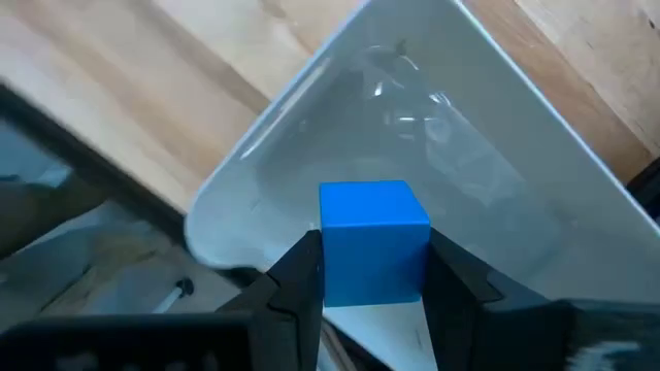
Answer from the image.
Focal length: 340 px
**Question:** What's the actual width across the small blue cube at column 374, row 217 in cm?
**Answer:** 3 cm.

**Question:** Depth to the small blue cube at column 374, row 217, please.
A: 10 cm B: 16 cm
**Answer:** A

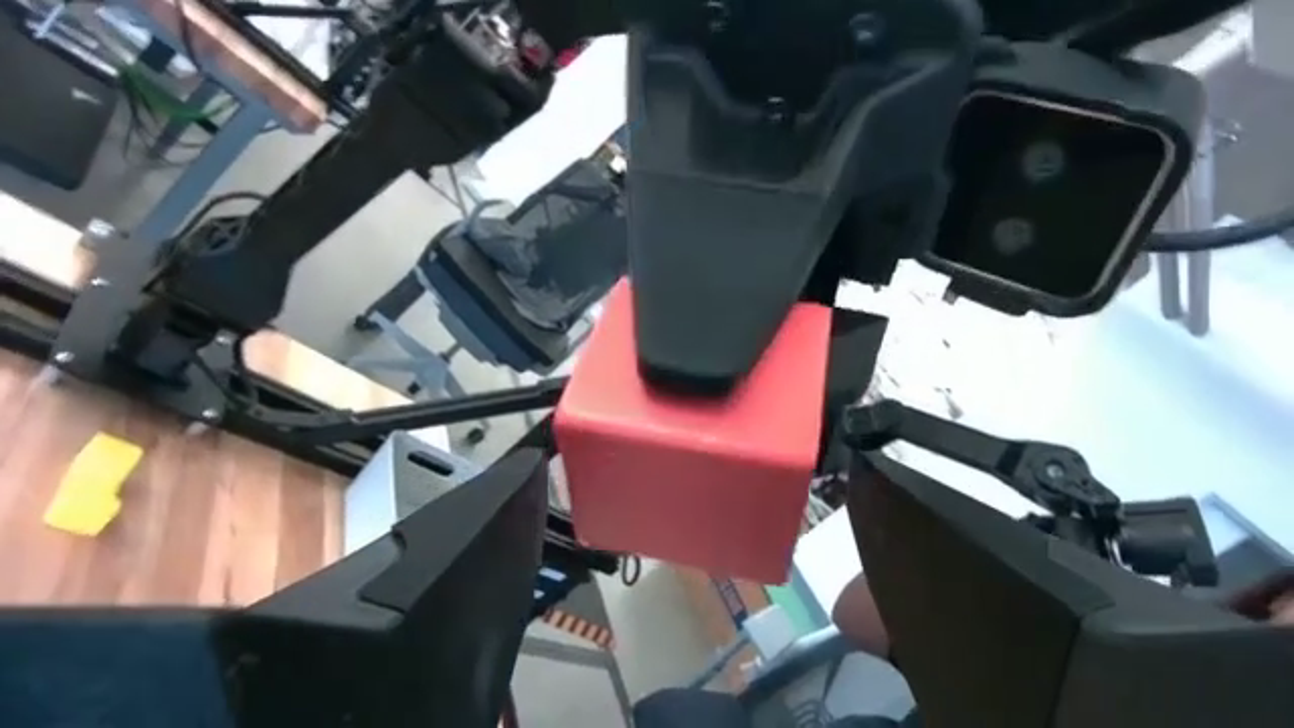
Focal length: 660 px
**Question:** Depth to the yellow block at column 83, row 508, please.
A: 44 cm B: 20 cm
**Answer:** A

